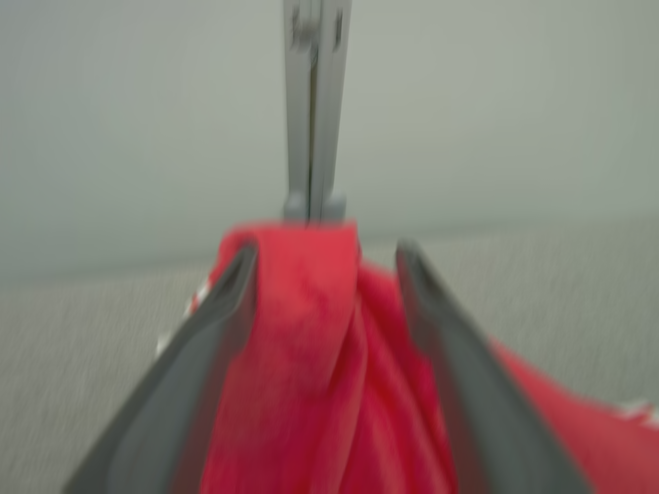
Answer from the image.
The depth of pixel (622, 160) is 61.4 cm.
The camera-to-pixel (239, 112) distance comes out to 44.7 cm.
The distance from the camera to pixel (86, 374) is 19.5 cm.
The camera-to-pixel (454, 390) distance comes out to 7.1 cm.
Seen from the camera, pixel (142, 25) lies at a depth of 35.8 cm.
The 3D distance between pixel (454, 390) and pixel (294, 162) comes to 47.7 cm.
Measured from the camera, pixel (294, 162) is 51.2 cm away.
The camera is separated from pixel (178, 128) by 44.6 cm.
